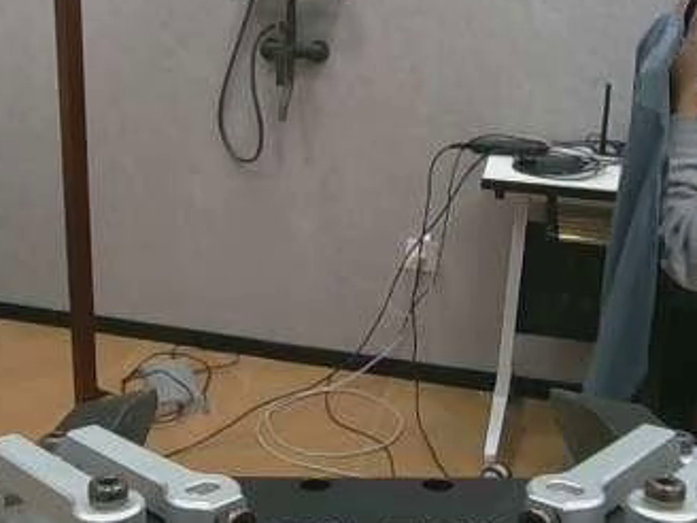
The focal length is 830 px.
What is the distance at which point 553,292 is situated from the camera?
2147mm

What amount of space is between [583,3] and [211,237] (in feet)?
4.111

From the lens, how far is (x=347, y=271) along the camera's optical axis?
248.3 centimetres

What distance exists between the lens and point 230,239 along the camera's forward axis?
2.533 m

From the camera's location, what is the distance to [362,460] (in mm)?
2105

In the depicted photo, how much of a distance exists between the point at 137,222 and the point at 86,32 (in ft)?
1.952

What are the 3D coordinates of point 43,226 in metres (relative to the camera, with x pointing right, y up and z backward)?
(-0.990, 0.115, -2.659)

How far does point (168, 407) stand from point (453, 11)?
129.3 centimetres

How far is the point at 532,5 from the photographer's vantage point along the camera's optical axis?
215.1 centimetres

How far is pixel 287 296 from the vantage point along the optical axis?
255.0 cm

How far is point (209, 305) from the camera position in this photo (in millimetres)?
2614

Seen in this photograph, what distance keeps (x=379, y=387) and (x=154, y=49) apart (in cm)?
119.6

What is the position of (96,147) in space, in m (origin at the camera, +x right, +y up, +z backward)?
(-0.777, 0.352, -2.523)

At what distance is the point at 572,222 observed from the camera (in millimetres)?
1805

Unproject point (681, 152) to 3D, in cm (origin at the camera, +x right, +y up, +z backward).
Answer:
(49.3, 16.4, -124.5)

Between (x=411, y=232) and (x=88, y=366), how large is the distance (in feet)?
3.371

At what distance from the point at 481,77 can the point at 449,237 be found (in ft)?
1.491

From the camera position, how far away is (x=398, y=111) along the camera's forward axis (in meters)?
2.308
